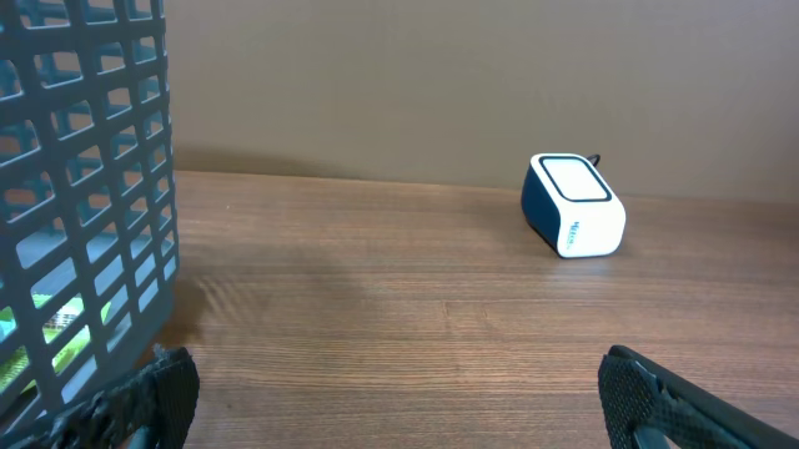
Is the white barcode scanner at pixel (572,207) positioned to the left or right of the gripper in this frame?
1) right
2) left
1
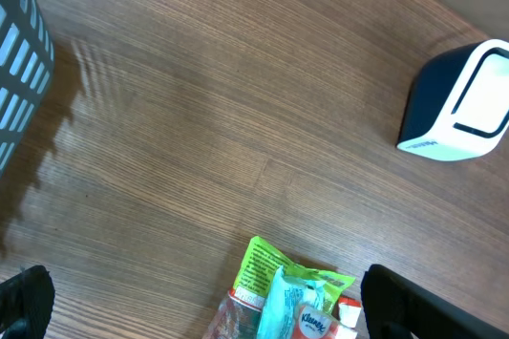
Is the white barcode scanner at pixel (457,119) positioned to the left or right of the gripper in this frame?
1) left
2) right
2
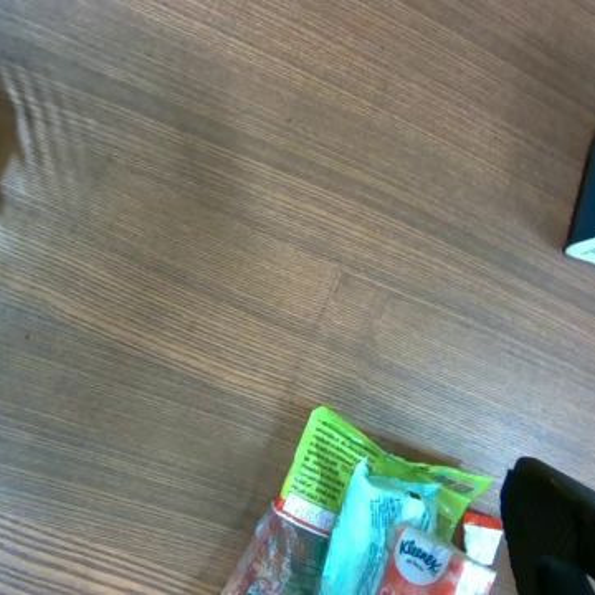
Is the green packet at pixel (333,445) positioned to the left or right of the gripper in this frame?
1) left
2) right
2
